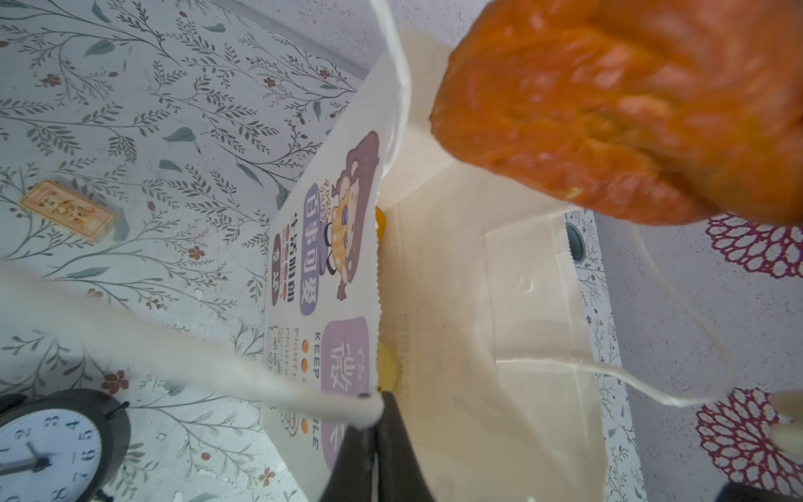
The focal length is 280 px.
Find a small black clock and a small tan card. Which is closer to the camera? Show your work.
Small black clock: pixel (65, 434), depth ≈ 21.2 cm
Small tan card: pixel (54, 203), depth ≈ 25.4 cm
Comparison: 21.2 < 25.4
Answer: small black clock
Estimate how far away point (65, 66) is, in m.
0.296
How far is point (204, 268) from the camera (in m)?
0.307
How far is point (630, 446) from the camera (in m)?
0.565
